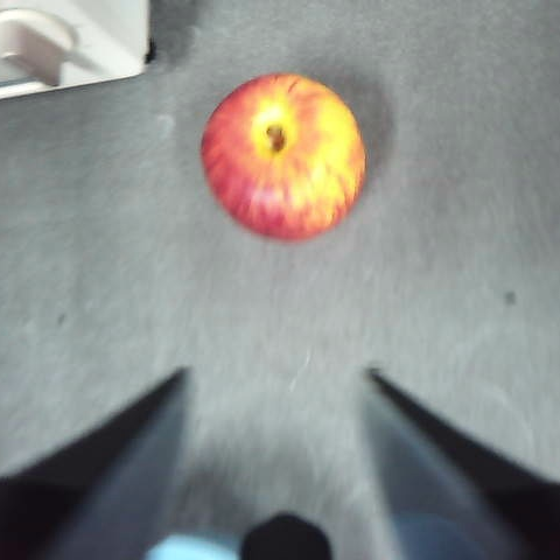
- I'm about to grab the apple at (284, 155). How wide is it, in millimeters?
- Roughly 70 millimeters.
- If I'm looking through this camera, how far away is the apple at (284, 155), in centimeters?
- Depth: 22.5 centimeters.
